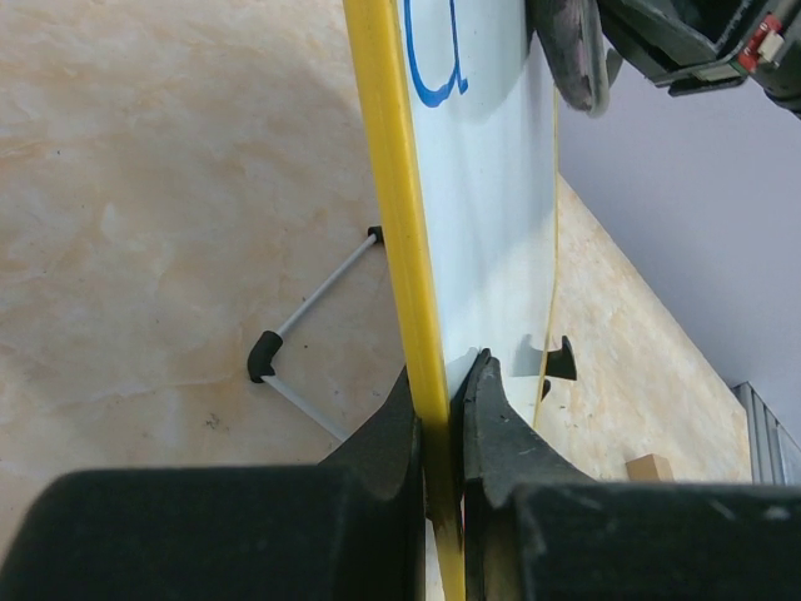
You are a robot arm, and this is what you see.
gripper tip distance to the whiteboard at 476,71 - 7.8 cm
